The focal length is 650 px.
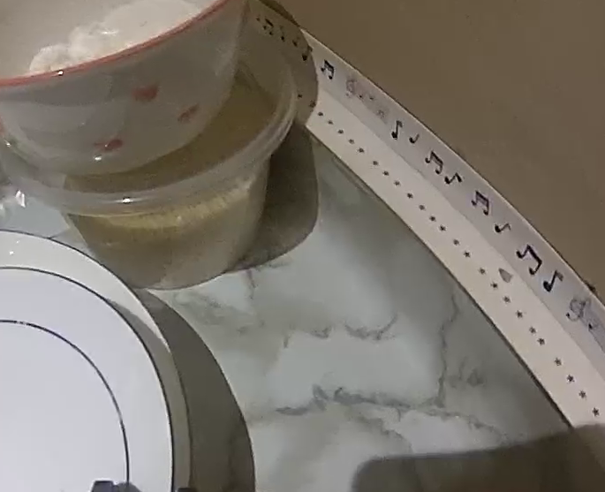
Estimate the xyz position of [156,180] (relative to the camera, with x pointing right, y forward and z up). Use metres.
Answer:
(-0.046, 0.207, 0.021)

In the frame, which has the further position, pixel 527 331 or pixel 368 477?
pixel 368 477

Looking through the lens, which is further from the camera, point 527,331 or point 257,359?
point 257,359

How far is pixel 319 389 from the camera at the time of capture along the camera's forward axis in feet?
0.780

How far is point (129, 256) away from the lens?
24.7 cm

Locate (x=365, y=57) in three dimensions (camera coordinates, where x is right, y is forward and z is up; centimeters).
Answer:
(2.4, 22.7, 6.6)

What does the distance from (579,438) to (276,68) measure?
0.164m

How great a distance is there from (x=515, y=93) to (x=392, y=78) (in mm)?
57

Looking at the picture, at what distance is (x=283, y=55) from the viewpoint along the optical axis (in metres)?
0.268

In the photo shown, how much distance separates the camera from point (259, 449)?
22.3 cm

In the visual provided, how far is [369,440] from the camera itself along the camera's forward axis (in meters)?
0.225

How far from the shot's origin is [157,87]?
175mm

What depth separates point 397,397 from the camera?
23.5 cm

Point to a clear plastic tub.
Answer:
(185, 205)

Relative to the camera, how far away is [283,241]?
28.1cm

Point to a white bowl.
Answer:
(88,46)

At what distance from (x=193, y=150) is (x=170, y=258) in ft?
0.178

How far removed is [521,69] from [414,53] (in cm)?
4.6

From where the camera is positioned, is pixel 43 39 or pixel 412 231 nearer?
pixel 412 231
